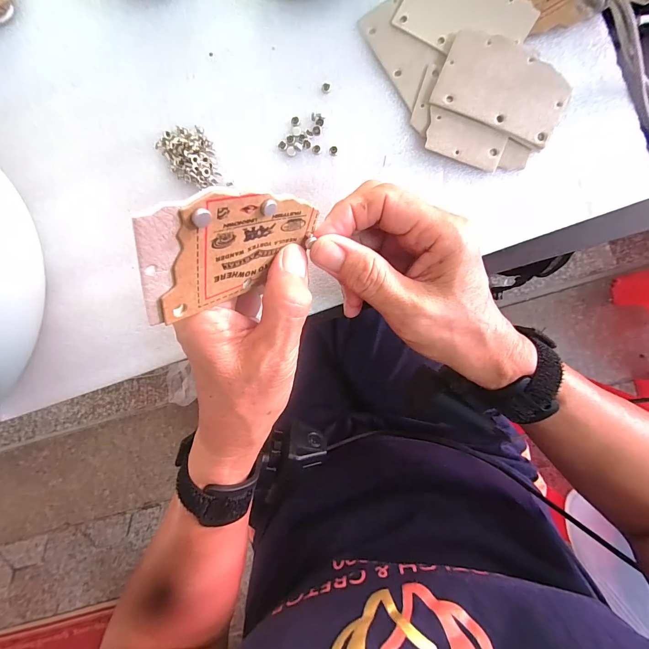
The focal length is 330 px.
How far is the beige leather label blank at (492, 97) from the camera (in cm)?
22.3
